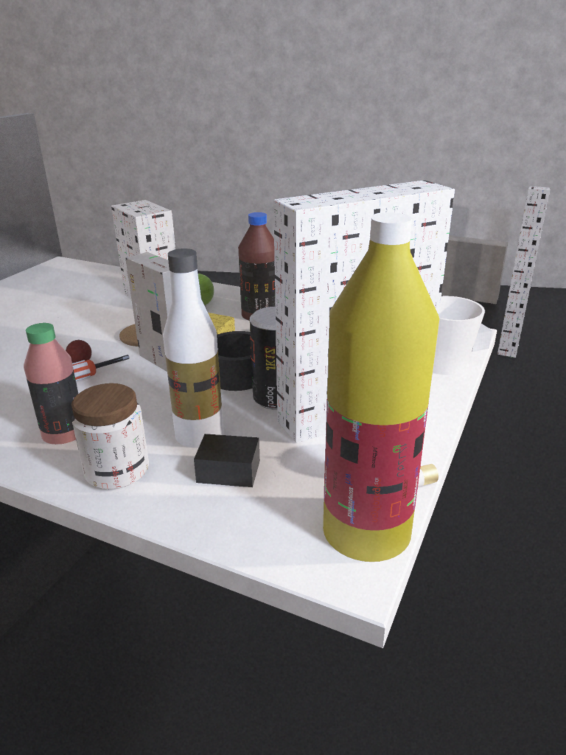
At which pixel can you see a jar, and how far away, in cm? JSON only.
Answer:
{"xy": [110, 436], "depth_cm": 61.9}

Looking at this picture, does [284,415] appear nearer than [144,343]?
Yes

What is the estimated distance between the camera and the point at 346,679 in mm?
1330

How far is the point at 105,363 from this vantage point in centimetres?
88.1

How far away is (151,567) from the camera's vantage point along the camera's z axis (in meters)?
1.615

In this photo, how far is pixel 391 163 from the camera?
10.302ft

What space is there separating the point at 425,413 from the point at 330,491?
11.7 cm

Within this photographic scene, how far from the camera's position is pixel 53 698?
1299 mm

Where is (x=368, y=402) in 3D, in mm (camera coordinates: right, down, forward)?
(68, 20, 480)

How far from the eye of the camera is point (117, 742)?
1.218 meters

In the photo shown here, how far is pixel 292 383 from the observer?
2.281ft

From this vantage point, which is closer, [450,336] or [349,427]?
[349,427]

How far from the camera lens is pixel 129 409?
62.6 centimetres

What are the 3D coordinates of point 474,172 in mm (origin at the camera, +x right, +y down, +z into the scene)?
(986, -1050, 3097)

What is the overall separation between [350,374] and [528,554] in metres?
1.400

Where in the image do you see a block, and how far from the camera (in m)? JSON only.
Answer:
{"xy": [227, 460], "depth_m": 0.648}

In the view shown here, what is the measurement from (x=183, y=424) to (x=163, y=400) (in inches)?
4.67

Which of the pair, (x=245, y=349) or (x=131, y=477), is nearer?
(x=131, y=477)

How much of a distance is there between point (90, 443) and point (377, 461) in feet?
0.991
